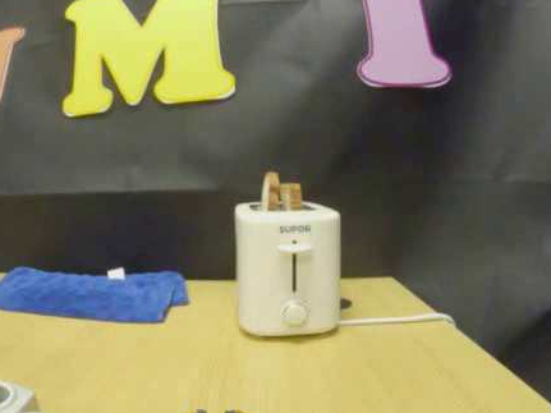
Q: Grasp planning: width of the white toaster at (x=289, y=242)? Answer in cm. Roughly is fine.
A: 12 cm
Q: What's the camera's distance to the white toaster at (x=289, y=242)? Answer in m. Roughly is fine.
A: 0.45 m
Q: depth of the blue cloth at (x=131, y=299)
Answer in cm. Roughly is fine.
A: 61 cm
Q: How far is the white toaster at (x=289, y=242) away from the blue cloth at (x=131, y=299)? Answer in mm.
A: 287 mm
